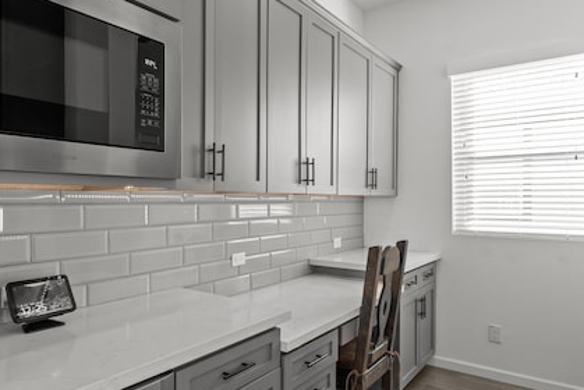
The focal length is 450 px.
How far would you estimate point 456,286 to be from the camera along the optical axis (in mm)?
3550

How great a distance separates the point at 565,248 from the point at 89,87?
3.18 metres

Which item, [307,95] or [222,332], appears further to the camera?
[307,95]

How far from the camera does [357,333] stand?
2220 mm

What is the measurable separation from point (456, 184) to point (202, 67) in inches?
97.3

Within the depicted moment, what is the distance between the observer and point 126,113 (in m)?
1.30

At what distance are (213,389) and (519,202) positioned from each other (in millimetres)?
2779

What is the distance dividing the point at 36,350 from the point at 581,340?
3.32 m

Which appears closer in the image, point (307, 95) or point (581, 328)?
point (307, 95)

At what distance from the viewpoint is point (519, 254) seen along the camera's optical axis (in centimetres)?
334

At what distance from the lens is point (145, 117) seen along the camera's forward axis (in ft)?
4.44

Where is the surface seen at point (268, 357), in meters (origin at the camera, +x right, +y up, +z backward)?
(-0.09, -0.58, -1.57)

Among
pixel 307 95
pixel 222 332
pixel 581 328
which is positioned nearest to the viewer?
pixel 222 332

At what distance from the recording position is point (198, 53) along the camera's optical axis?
1695 millimetres

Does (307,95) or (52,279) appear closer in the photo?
(52,279)

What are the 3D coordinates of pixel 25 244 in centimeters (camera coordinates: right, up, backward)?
(-90, -17, -142)

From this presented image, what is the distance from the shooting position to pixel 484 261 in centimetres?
345

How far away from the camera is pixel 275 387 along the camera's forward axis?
161 cm

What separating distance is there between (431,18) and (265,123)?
2231 millimetres

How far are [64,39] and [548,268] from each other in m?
3.29

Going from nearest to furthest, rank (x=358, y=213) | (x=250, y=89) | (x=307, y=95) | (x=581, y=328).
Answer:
(x=250, y=89), (x=307, y=95), (x=581, y=328), (x=358, y=213)

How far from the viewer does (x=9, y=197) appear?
1.38 metres

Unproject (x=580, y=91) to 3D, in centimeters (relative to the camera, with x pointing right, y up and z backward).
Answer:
(187, 68, -313)
